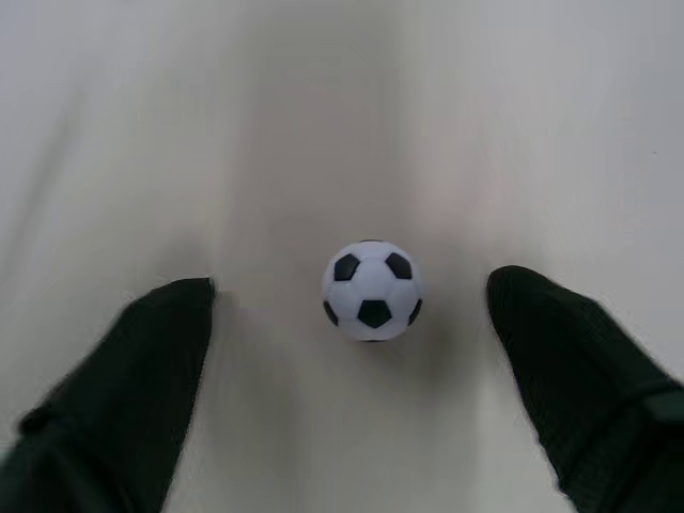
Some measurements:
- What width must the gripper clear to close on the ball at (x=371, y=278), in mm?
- 21 mm
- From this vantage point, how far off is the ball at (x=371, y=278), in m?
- 0.083 m
